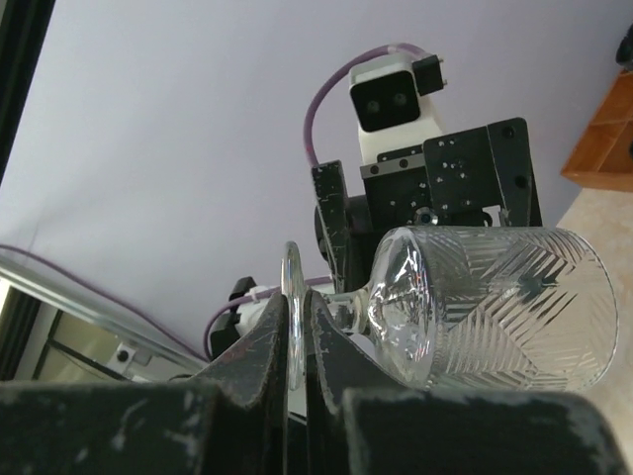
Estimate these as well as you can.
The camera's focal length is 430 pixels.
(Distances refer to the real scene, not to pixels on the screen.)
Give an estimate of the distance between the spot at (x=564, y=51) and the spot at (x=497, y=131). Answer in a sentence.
The real-world distance between the spot at (x=564, y=51) and the spot at (x=497, y=131) is approximately 0.575 m.
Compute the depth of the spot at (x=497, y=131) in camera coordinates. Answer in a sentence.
From where the picture was taken, the spot at (x=497, y=131) is about 0.253 m away.
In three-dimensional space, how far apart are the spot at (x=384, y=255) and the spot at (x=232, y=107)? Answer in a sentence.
The spot at (x=384, y=255) and the spot at (x=232, y=107) sit about 0.636 m from each other.
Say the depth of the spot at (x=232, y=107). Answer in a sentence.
The camera is separated from the spot at (x=232, y=107) by 0.738 m.
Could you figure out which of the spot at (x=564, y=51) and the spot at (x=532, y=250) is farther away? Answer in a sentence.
Between the spot at (x=564, y=51) and the spot at (x=532, y=250), the object deeper in the scene is the spot at (x=564, y=51).
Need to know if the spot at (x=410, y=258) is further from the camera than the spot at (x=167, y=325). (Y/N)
N.
